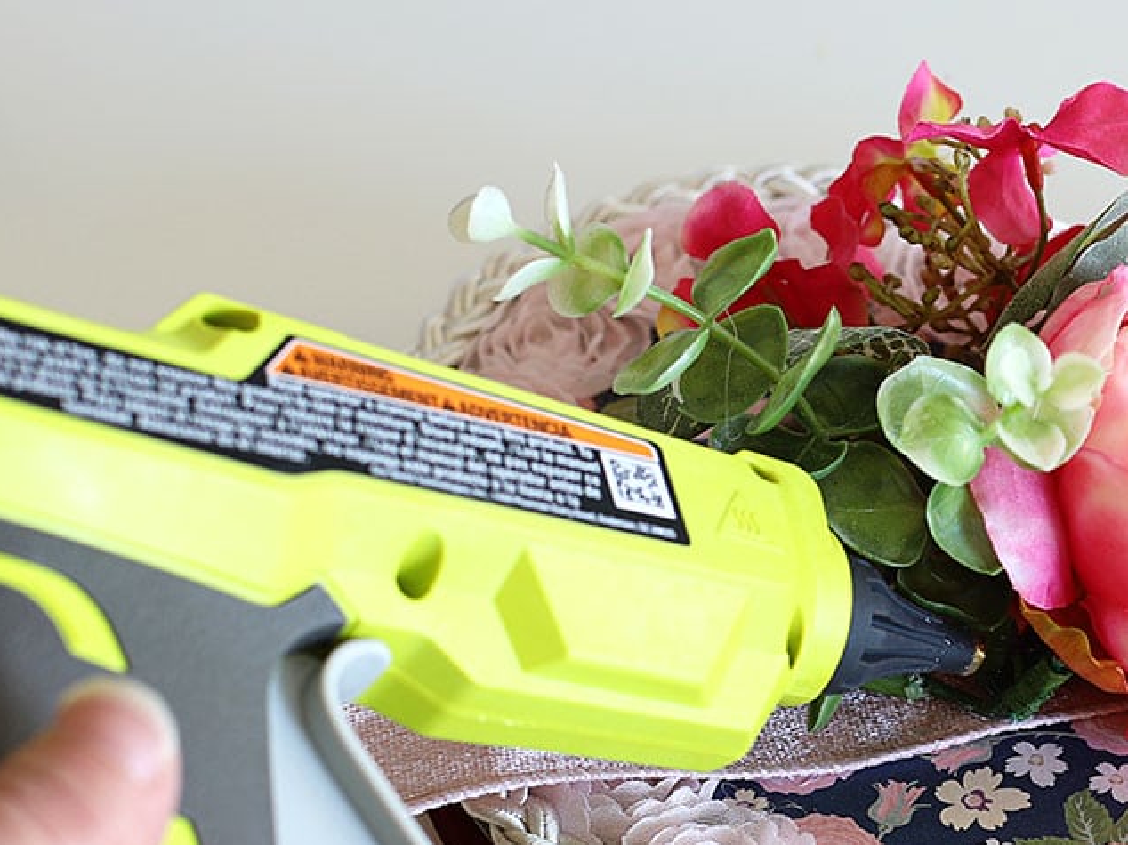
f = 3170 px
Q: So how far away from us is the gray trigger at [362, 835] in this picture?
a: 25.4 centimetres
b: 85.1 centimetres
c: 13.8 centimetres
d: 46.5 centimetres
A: d
